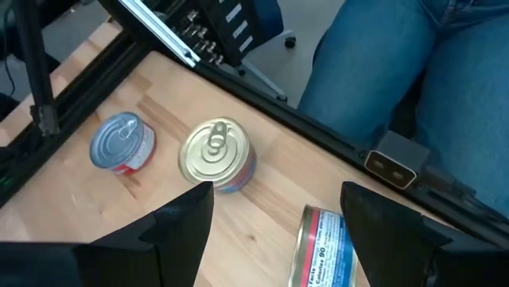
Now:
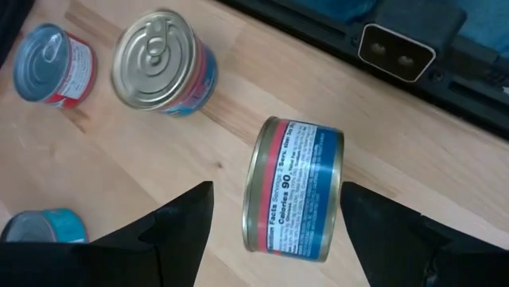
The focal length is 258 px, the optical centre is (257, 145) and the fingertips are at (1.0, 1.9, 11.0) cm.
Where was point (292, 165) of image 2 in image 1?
[326, 241]
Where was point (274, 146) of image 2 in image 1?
[313, 227]
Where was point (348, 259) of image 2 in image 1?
out of view
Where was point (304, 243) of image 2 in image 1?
out of view
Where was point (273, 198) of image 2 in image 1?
[313, 264]
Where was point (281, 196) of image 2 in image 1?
[318, 262]
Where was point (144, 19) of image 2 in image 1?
[209, 121]
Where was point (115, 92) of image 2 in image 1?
[180, 170]
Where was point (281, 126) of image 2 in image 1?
[315, 212]
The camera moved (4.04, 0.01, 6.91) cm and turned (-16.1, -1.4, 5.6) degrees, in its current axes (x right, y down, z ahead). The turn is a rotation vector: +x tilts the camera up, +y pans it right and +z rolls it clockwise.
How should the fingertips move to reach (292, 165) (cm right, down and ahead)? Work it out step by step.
Same point in image 1: (326, 241)
Lens distortion: small
Corrected for the turn = (326, 241) rotated by (16.1, 1.4, -5.6) degrees = (334, 158)
Parallax in x = 334 - 292 = 42 px
Pixels from centre = 334 - 257 = 77 px
Depth = (focal length × move right - pixels from centre × move ahead) / parallax = (258 × 4.04 - 77 × 6.91) / 42 = (1042.32 - 532.07) / 42 = 510.25 / 42 = 12.1 cm
Right of the camera = (x - centre x) × depth / focal length = (292 - 257) × 12.1 / 258 = 1.6 cm
Down from the camera = (y - centre y) × depth / focal length = (165 - 145) × 12.1 / 258 = 0.9 cm
From the fingertips = (right, down, depth) - fingertips = (1.6, 0.9, 12.1) - (1.0, 1.9, 11.0) = (0.6, -1.0, 1.1) cm
Between the fingers? maybe
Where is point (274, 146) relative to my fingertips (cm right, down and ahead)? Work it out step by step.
Same point in image 1: (313, 227)
Lens distortion: small
Corrected for the turn = (313, 227) rotated by (16.1, 1.4, -5.6) degrees = (321, 146)
Parallax in x = 321 - 274 = 47 px
Pixels from centre = 321 - 257 = 64 px
Depth = (focal length × move right - pixels from centre × move ahead) / parallax = (258 × 4.04 - 64 × 6.91) / 47 = (1042.32 - 442.24) / 47 = 600.08 / 47 = 12.8 cm
Right of the camera = (x - centre x) × depth / focal length = (274 - 257) × 12.8 / 258 = 0.8 cm
Down from the camera = (y - centre y) × depth / focal length = (146 - 145) × 12.8 / 258 = 0.0 cm
From the fingertips = (right, down, depth) - fingertips = (0.8, 0.0, 12.8) - (1.0, 1.9, 11.0) = (-0.2, -1.9, 1.8) cm
Between the fingers? no
